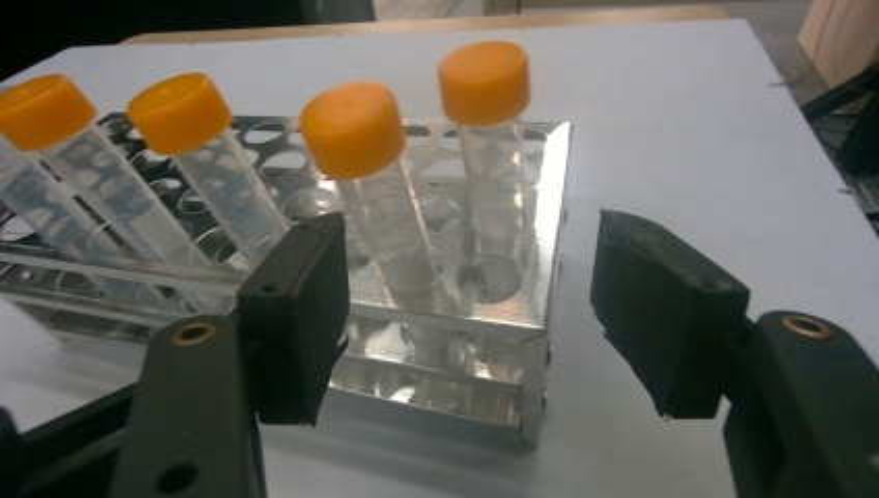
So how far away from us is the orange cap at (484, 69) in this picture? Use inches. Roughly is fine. About 4 in.
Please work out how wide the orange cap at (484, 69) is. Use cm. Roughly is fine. About 2 cm.
